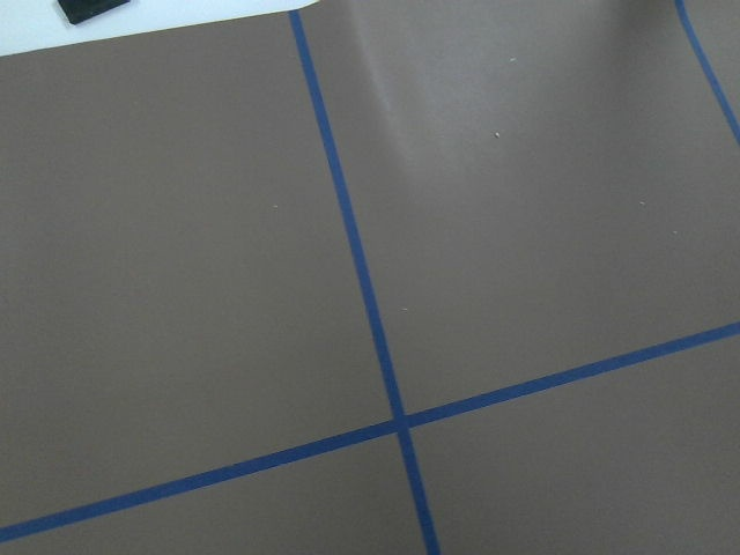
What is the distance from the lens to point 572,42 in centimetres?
53.8

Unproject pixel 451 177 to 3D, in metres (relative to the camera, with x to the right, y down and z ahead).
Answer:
(0.074, -0.093, 0.486)

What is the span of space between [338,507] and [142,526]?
0.142 metres

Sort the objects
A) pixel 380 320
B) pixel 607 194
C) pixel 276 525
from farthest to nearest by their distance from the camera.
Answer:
1. pixel 607 194
2. pixel 380 320
3. pixel 276 525

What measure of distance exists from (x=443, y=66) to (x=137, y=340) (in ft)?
1.214

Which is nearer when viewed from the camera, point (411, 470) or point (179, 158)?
point (411, 470)

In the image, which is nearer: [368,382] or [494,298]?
[368,382]

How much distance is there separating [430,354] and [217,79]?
0.311m

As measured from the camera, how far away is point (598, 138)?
513 millimetres

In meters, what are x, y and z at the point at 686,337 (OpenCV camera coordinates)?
(0.278, 0.050, 0.471)

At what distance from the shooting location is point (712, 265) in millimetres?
491

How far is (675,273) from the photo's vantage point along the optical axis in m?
0.486

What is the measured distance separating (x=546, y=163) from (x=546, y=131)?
0.034 m

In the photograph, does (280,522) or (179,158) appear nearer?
(280,522)

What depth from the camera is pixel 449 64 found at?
20.33 inches

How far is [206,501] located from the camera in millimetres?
398

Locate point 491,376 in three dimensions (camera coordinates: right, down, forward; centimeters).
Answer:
(10.1, 8.0, 44.5)

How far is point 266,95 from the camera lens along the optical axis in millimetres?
488

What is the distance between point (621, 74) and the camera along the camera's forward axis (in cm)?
53.4

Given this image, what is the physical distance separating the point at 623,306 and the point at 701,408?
106 millimetres

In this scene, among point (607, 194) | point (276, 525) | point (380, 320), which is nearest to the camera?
point (276, 525)

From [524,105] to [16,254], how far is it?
0.463 metres

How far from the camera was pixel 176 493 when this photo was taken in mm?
397
